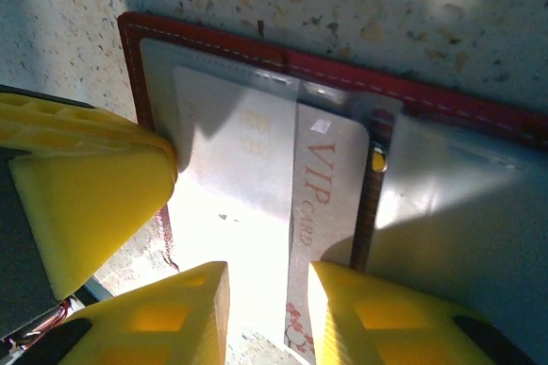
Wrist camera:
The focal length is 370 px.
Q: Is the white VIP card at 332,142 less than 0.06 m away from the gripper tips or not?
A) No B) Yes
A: B
